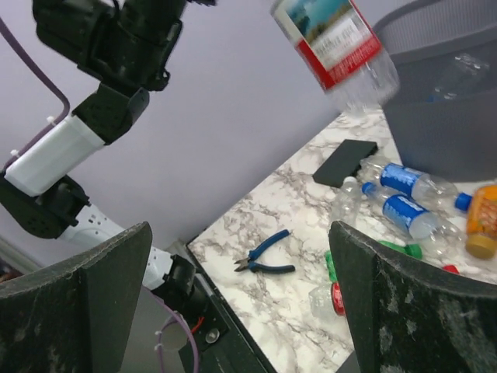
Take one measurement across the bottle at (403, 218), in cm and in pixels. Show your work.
Physical size ≈ 18.7 cm
Edges: (368, 197), (454, 249)
Size in pixels = √((454 - 368)² + (249 - 197)²) = 100 px
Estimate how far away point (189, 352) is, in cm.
60.8
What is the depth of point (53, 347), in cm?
7.7
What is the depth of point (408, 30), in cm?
63.0
